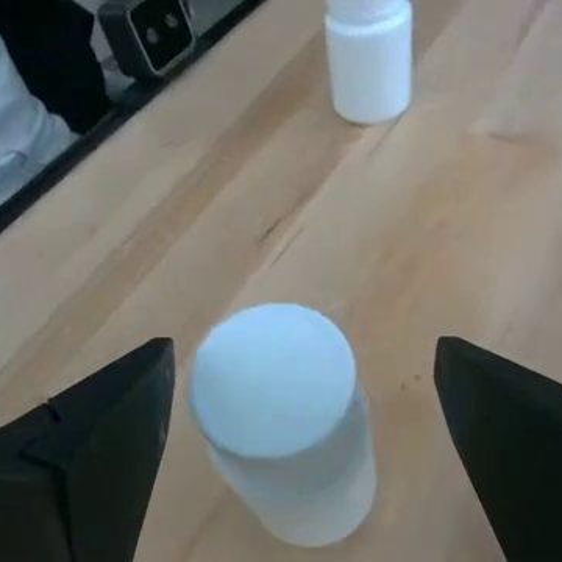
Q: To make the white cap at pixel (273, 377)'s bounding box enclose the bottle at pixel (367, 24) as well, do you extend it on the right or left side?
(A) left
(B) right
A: B
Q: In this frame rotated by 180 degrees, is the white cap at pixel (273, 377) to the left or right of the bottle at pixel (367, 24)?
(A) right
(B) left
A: A
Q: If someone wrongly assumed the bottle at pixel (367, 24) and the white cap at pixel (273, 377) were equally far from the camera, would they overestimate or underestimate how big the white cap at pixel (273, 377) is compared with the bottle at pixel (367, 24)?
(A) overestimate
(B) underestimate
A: A
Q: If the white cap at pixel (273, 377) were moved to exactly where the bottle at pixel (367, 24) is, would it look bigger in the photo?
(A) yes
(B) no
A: B
